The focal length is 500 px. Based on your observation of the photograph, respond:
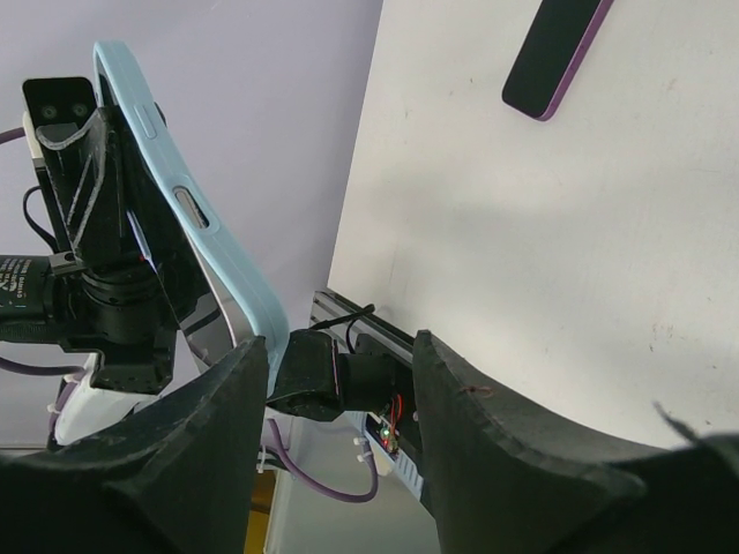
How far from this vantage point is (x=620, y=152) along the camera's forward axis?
33.9 centimetres

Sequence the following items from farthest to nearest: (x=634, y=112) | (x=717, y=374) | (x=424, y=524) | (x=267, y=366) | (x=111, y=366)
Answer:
(x=424, y=524) → (x=111, y=366) → (x=634, y=112) → (x=717, y=374) → (x=267, y=366)

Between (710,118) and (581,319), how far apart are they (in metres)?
0.14

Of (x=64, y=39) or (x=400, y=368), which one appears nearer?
(x=400, y=368)

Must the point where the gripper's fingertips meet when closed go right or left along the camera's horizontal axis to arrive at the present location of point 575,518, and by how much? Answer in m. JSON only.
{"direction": "right", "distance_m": 0.031}

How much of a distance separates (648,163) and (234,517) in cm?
32.0

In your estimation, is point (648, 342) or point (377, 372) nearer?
point (648, 342)

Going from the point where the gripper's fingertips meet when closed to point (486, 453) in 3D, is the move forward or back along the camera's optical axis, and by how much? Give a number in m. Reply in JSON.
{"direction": "back", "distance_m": 0.075}

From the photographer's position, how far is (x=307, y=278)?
33.12 inches

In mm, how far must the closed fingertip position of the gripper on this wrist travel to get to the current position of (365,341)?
489

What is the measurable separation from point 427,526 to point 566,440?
0.44 metres

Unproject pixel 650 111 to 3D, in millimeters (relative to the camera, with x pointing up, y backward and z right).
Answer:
(105, -324, 178)

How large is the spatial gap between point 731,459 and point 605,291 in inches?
12.79

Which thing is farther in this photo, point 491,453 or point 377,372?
point 377,372

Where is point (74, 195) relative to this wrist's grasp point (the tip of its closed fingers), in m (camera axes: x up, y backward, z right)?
(0.064, -0.117, -0.154)

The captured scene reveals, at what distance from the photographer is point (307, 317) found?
857mm

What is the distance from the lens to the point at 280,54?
2.451 ft

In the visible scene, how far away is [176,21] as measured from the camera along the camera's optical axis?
68.4 cm

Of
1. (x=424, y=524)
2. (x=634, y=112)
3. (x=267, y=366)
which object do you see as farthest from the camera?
(x=424, y=524)

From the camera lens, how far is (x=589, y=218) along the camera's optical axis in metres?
0.35

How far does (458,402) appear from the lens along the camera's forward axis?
0.302 feet

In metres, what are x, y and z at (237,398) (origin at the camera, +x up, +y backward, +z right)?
(-0.026, -0.103, -0.028)

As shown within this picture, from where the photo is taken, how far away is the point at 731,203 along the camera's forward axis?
0.27 metres

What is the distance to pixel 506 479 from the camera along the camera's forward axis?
0.07 metres

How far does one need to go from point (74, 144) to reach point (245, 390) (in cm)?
20.8

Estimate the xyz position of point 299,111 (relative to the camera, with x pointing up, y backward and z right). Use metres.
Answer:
(0.259, -0.777, -0.111)

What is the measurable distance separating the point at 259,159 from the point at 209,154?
0.07 metres
